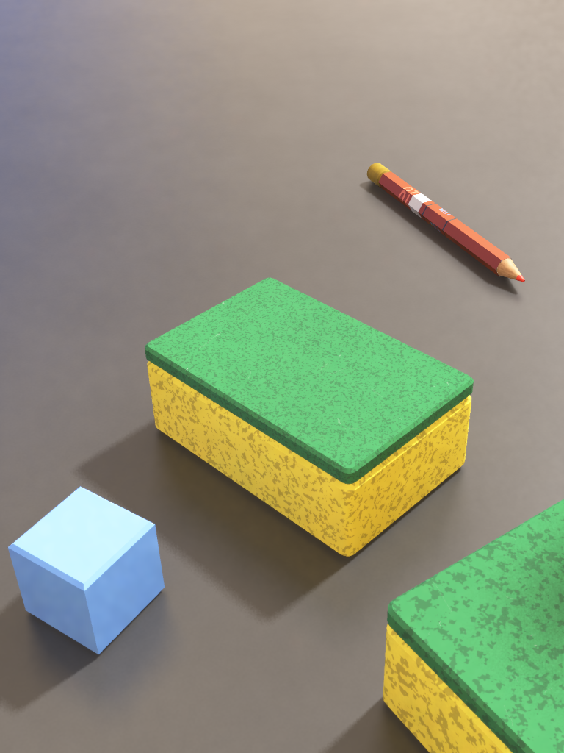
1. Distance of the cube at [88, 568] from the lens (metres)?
0.257 m
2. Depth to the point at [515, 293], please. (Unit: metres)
0.410 m
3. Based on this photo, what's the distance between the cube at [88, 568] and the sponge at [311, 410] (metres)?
0.081 m
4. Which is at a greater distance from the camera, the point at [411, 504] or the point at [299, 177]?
the point at [299, 177]
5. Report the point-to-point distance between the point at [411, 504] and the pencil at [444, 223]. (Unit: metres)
0.178 m
